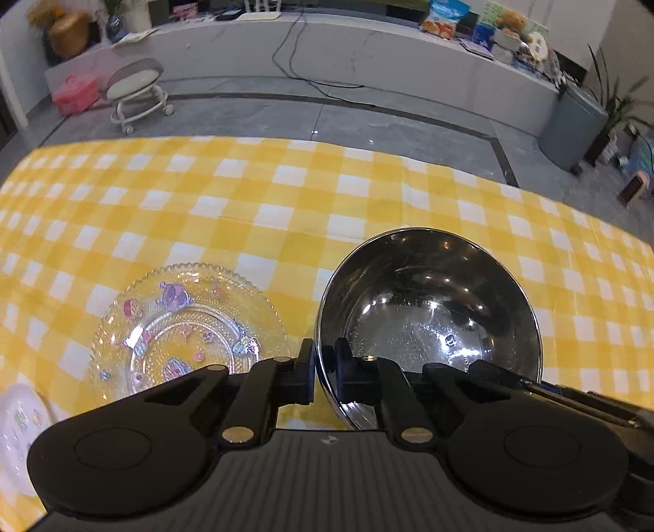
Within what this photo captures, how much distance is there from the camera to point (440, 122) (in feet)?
3.65

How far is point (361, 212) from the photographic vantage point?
27.4 cm

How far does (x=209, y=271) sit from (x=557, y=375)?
0.31 m

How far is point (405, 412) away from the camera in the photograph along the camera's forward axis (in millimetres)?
70

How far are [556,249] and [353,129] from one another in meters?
0.90

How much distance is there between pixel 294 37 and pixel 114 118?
2.911ft

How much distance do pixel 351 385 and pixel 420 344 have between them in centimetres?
9.3

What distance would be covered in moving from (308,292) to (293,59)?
1.35 m

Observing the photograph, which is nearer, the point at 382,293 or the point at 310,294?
the point at 382,293

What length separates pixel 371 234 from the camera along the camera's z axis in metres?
0.26

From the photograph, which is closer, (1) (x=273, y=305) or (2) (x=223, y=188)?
(1) (x=273, y=305)

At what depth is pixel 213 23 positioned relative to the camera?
3.263ft

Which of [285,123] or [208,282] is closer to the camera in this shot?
[208,282]

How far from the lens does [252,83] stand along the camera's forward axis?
1.19 metres

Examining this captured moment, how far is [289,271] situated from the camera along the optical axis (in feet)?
0.78

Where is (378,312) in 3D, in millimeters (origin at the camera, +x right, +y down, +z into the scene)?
(30, 23, 180)

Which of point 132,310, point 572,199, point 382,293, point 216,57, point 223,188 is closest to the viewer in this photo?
point 382,293

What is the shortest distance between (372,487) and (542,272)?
0.996 feet

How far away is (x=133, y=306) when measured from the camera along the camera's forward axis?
208mm

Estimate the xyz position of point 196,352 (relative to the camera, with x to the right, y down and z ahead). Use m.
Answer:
(-0.093, 0.056, 0.197)

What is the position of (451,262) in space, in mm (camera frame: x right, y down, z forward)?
(74, -7, 175)

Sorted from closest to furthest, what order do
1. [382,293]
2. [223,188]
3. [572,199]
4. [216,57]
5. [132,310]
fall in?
[382,293] < [132,310] < [223,188] < [572,199] < [216,57]

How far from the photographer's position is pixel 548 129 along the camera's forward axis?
3.506ft
